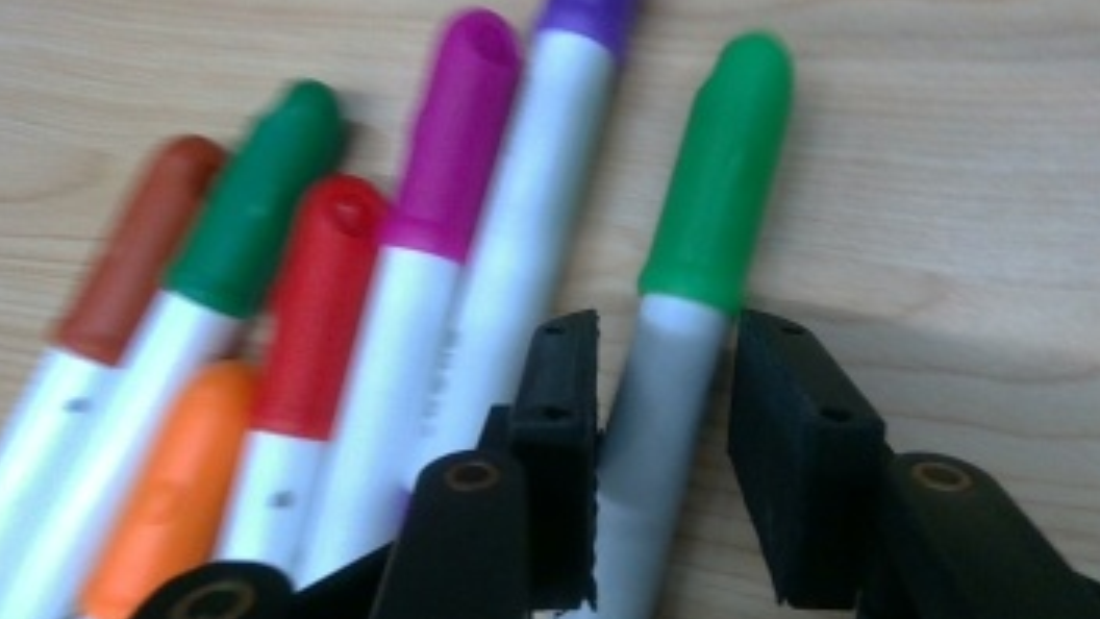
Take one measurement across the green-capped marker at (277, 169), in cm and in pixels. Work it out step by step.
True span ~ 4.7 cm
Edges: (204, 305), (323, 85)
Span in the image = sqrt((323 - 204)**2 + (305 - 85)**2) = 250 px
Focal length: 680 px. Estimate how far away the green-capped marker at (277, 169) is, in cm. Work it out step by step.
Distance = focal length * true span / span in the image = 680 * 4.7 / 250 = 12.8 cm
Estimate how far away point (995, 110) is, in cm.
11.2
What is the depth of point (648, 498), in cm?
10.3
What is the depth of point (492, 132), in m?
0.118
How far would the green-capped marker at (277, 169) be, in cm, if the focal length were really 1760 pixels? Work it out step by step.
Distance = focal length * true span / span in the image = 1760 * 4.7 / 250 = 33.1 cm
